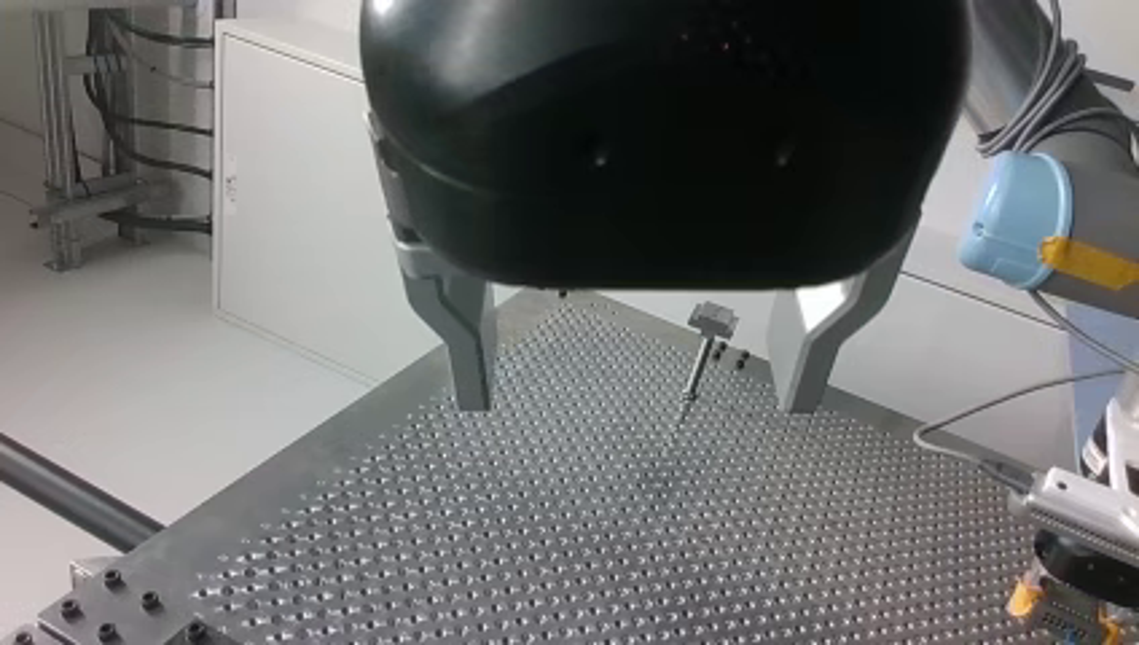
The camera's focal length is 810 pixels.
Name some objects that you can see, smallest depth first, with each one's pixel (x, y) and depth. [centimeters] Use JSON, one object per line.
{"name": "white cabinet", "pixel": [304, 253], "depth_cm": 185.7}
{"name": "metal frame stand", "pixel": [71, 202], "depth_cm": 207.4}

